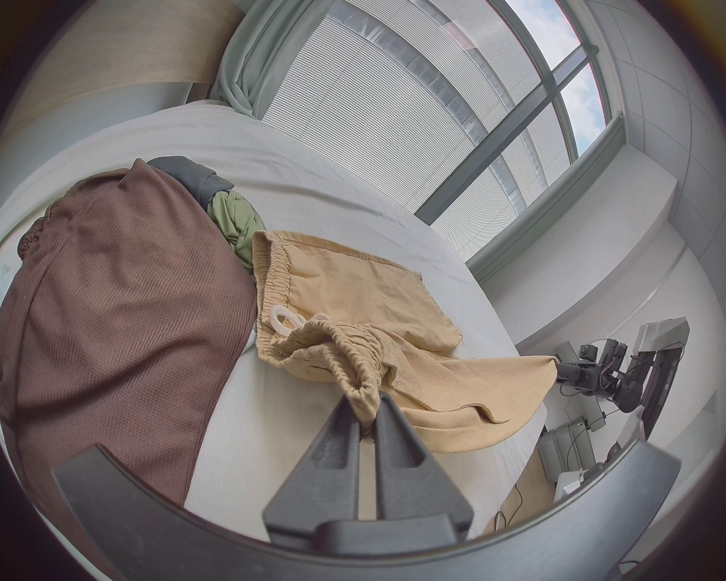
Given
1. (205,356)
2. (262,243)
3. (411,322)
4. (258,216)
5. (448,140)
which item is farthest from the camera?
(448,140)

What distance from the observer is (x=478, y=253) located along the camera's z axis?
1.696m

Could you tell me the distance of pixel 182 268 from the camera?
0.475 feet

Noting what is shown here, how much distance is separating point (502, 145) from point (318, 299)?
64.71 inches

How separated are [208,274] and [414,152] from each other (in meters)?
1.384

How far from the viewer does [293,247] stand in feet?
0.843

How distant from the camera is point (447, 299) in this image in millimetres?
627

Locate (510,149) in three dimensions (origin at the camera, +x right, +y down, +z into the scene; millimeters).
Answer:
(1111, -1053, 1041)

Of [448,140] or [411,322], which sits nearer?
[411,322]

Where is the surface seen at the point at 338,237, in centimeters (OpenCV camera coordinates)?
(-5.3, -11.9, 43.2)

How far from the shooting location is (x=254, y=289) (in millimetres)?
216

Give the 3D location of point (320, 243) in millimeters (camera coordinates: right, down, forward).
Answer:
(-74, -85, 342)

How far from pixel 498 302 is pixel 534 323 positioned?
426 millimetres

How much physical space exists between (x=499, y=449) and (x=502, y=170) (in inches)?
68.59

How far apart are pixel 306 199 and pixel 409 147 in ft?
3.385

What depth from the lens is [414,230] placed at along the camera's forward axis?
0.973 meters

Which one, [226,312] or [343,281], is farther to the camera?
[343,281]

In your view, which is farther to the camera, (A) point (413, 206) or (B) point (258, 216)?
(A) point (413, 206)

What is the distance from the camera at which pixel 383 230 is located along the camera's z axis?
2.127 feet

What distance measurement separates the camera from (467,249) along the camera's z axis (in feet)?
5.739

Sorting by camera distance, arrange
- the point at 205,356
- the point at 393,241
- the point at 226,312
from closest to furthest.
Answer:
the point at 205,356, the point at 226,312, the point at 393,241

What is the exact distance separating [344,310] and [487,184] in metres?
1.645

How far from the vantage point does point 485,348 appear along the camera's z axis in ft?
1.907
